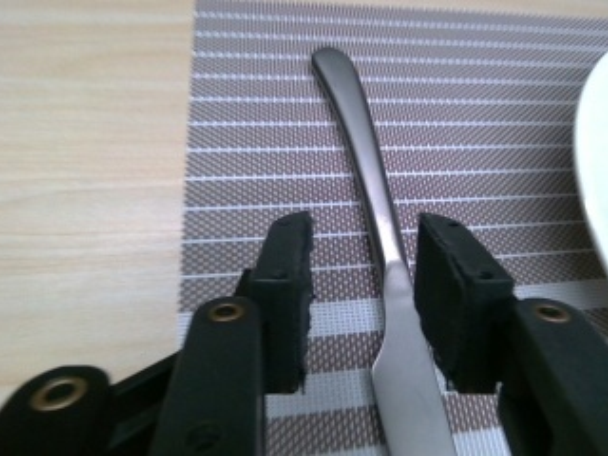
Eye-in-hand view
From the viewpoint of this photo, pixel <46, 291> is 135 mm away.
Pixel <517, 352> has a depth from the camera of 67 mm.
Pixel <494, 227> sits 159 mm from the camera.
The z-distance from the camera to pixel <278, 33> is 194 mm.
